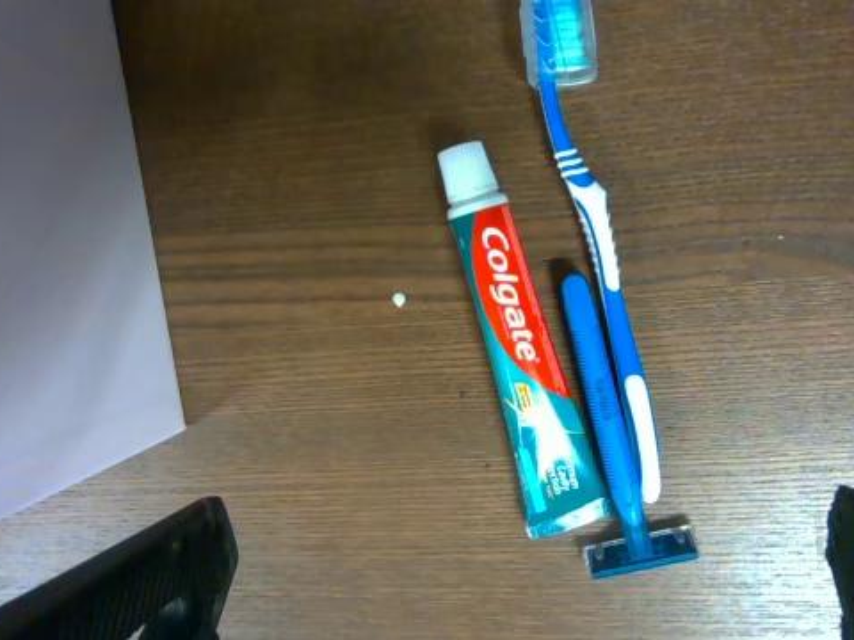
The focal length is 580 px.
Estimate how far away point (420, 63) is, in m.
0.209
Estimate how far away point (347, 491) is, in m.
0.232
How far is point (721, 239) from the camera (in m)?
0.207
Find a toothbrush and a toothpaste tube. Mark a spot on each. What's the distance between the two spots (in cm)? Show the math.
Toothbrush: at (559, 32), depth: about 19.1 cm
Toothpaste tube: at (563, 489), depth: about 21.0 cm
Gap in the image plane: about 15.7 cm
Depth gap = 21.0 - 19.1 = 1.9 cm
Straight-line distance = sqrt(gap in the image plane^2 + depth gap^2) = sqrt(15.7^2 + 1.9^2) = 15.8 cm
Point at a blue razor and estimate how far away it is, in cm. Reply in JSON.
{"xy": [646, 550], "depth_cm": 21.5}
